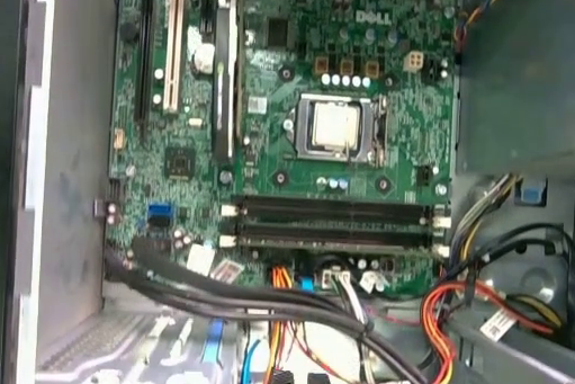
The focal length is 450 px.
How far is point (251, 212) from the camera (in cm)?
30.8
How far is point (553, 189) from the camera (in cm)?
34.0
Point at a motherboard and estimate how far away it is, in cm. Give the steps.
Location: (284, 96)
Edges: (114, 105), (451, 124)
Size in the image = √((451 − 114)² + (124 − 105)²) = 338 px
Physical size ≈ 24.2 cm
Distance = focal length × physical size / size in the image = 450 × 24.2 / 338 = 32.2 cm
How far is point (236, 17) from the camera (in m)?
0.250
